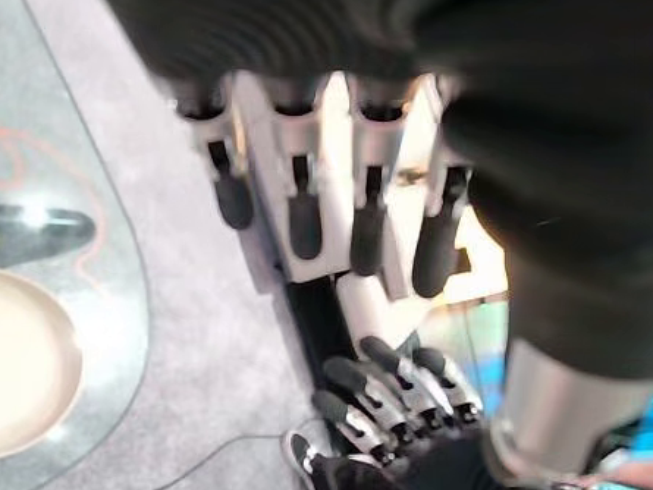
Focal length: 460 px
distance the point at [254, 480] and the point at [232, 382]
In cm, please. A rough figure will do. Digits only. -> 32
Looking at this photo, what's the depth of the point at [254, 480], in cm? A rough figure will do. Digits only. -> 133
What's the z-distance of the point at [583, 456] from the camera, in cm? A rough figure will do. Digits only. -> 8
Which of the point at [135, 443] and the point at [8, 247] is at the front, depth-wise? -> point at [8, 247]
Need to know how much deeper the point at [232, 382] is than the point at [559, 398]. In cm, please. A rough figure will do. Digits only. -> 127
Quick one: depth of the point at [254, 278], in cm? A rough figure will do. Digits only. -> 156
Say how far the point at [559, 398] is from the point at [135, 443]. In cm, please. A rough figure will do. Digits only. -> 114
